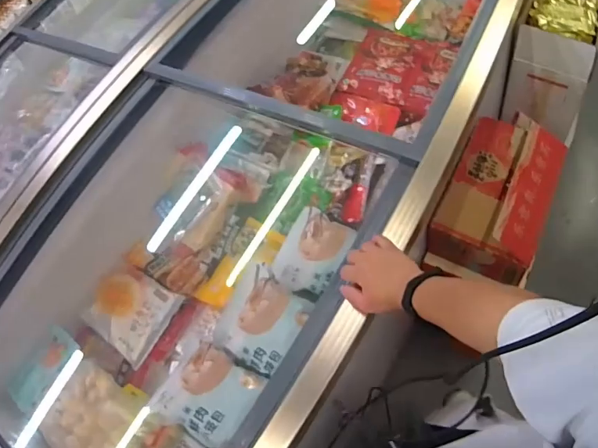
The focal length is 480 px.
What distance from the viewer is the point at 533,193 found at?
0.835 m

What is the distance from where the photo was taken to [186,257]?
118.9 cm

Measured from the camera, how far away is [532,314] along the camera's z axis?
345 millimetres

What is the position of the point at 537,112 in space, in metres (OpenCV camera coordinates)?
(0.651, -0.292, 1.173)

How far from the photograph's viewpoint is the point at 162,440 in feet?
2.954

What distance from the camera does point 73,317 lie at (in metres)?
1.142

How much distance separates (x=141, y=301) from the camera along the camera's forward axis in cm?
112.9

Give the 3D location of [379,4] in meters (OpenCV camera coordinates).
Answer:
(0.261, -0.704, 1.423)

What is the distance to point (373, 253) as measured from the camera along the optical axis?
2.277 feet

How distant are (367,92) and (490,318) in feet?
3.384

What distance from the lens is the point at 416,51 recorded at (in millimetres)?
1408

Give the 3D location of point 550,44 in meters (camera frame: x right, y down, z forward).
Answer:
(0.632, -0.432, 1.024)

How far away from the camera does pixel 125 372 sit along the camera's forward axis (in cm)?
109.9
